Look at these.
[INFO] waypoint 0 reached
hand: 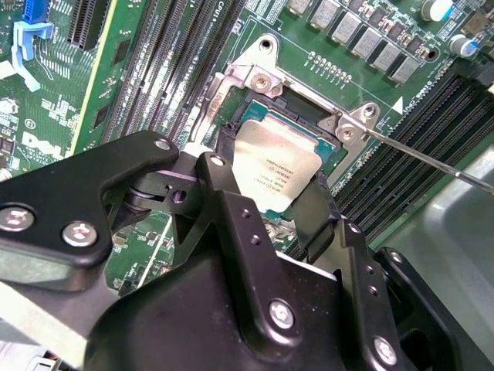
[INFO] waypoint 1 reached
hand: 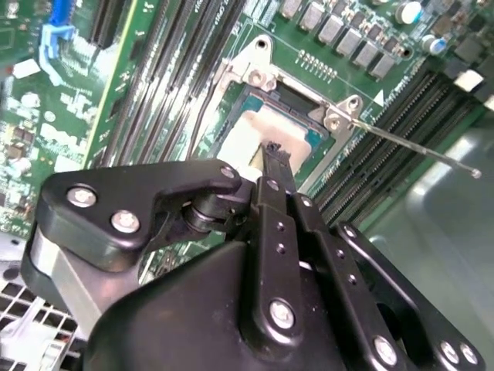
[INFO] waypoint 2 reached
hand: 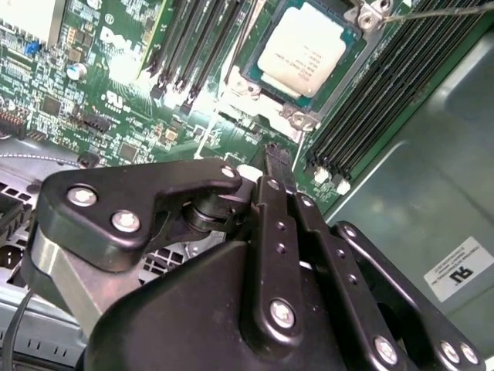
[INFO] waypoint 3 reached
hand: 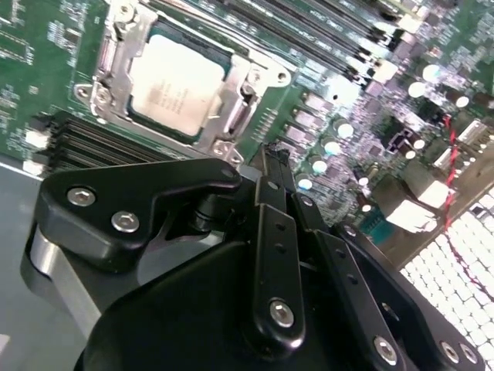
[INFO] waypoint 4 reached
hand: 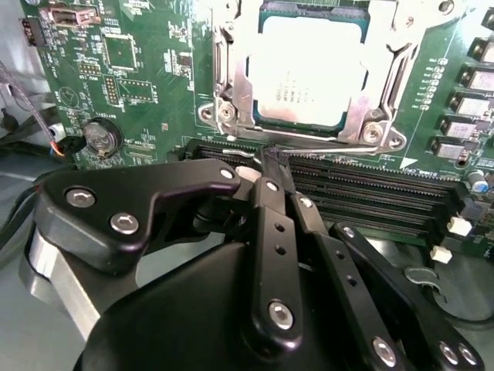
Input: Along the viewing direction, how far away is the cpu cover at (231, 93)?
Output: ~0.144 meters
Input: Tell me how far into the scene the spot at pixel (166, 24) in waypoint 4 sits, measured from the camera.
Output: ~0.138 meters
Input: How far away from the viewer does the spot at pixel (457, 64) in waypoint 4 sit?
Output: ~0.120 meters
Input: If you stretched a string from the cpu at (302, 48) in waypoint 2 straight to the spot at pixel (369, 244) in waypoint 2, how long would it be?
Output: ~0.123 meters
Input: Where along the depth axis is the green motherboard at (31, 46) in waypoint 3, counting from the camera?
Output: ~0.156 meters
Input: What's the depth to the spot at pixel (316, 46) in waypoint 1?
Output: ~0.144 meters
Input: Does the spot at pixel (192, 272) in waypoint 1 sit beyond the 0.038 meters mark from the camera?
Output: yep
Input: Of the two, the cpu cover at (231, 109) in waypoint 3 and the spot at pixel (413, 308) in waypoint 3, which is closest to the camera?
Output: the spot at pixel (413, 308) in waypoint 3
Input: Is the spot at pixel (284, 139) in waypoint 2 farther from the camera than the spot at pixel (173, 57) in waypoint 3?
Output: yep
